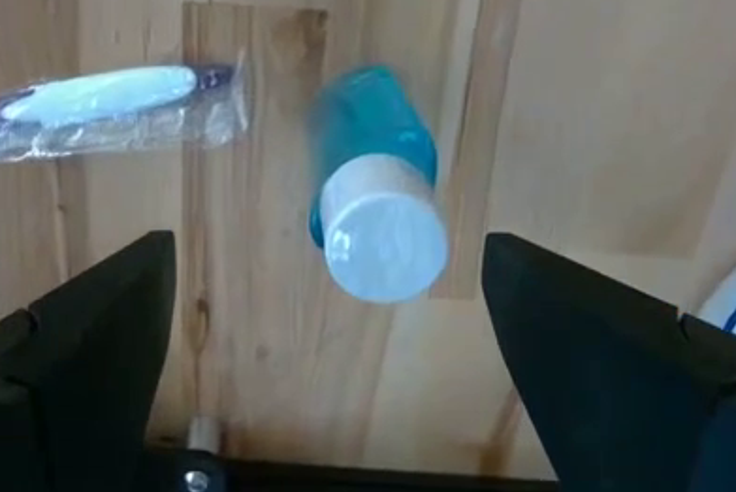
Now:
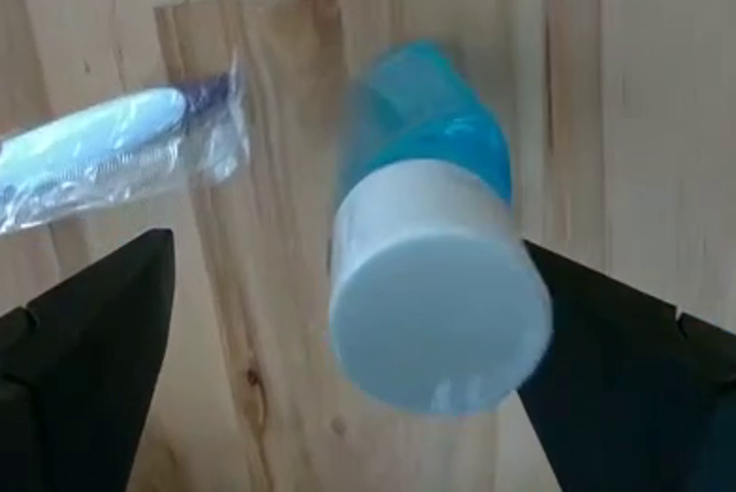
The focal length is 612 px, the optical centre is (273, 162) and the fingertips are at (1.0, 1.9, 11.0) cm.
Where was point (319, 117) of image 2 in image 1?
[293, 109]
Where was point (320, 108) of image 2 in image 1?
[296, 103]
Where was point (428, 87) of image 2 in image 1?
[387, 103]
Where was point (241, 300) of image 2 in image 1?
[205, 242]
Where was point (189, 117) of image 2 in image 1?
[197, 93]
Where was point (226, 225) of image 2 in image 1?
[205, 180]
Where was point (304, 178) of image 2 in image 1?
[273, 152]
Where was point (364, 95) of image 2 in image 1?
[334, 99]
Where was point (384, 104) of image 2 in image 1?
[351, 109]
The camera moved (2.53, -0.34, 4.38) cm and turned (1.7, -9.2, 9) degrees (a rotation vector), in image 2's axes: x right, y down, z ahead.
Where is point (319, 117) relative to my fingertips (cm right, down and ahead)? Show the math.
In image 1: (293, 109)
Lens distortion: small
Without the rotation = (293, 109) rotated by (-1.7, 9.2, -9) degrees = (385, 116)
Parallax in x = 385 - 319 = 66 px
Pixels from centre = 385 - 273 = 112 px
Depth = (focal length · move right - pixels from centre · move ahead) / parallax = (612 · 2.53 - 112 · 4.38) / 66 = (1548.36 - 490.56) / 66 = 1057.8 / 66 = 16.0 cm
Right of the camera = (x - centre x) · depth / focal length = (319 - 273) · 16.0 / 612 = 1.2 cm
Down from the camera = (y - centre y) · depth / focal length = (117 - 162) · 16.0 / 612 = -1.2 cm
From the fingertips = (right, down, depth) - fingertips = (1.2, -1.2, 16.0) - (1.0, 1.9, 11.0) = (0.2, -3.1, 5.0) cm
If I closed now, would that point be between the fingertips? no
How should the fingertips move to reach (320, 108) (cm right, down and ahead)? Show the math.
In image 1: (296, 103)
Lens distortion: small
Without the rotation = (296, 103) rotated by (-1.7, 9.2, -9) degrees = (387, 110)
Parallax in x = 387 - 320 = 67 px
Pixels from centre = 387 - 273 = 114 px
Depth = (focal length · move right - pixels from centre · move ahead) / parallax = (612 · 2.53 - 114 · 4.38) / 67 = (1548.36 - 499.32) / 67 = 1049.04 / 67 = 15.7 cm
Right of the camera = (x - centre x) · depth / focal length = (320 - 273) · 15.7 / 612 = 1.2 cm
Down from the camera = (y - centre y) · depth / focal length = (108 - 162) · 15.7 / 612 = -1.4 cm
From the fingertips = (right, down, depth) - fingertips = (1.2, -1.4, 15.7) - (1.0, 1.9, 11.0) = (0.2, -3.3, 4.7) cm
If I closed now, would that point be between the fingertips? no
